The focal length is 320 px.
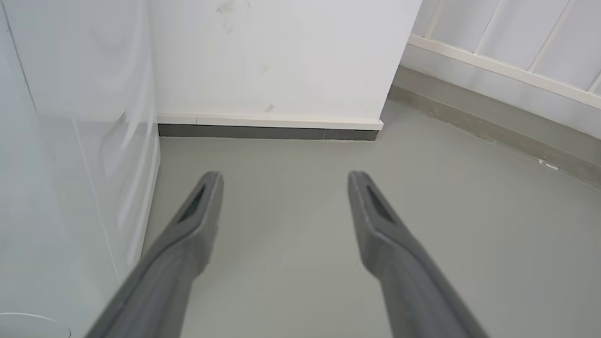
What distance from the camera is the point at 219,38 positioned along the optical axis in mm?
790

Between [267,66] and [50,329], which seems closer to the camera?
[50,329]

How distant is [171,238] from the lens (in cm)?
8.2

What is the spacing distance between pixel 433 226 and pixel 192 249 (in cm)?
82.5

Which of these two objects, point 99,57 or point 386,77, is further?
point 386,77

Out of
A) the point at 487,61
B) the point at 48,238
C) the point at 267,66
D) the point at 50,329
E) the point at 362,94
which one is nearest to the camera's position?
the point at 48,238

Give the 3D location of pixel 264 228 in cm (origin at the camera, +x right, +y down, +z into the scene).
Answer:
(-8.1, 13.3, 71.6)

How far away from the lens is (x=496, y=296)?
0.68m

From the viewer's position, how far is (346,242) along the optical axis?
72.3 centimetres

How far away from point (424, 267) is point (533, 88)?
1607mm

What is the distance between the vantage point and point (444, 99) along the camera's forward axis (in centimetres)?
134.0

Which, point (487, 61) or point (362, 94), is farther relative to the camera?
point (487, 61)

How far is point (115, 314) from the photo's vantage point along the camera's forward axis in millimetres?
62

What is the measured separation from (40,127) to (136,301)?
0.23 meters

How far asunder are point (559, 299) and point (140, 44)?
1.02 m

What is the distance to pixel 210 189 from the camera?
0.10 meters

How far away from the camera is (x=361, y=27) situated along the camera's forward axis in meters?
0.85

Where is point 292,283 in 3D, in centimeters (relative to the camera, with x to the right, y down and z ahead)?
(-1.5, 22.2, 61.9)

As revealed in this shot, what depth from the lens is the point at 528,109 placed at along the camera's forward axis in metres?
1.38

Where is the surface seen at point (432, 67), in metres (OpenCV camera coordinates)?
(0.617, -0.476, 1.506)

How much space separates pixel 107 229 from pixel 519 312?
2.518ft

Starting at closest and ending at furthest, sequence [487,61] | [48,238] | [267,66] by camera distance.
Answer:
[48,238] < [267,66] < [487,61]

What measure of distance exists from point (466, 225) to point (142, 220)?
76.9cm
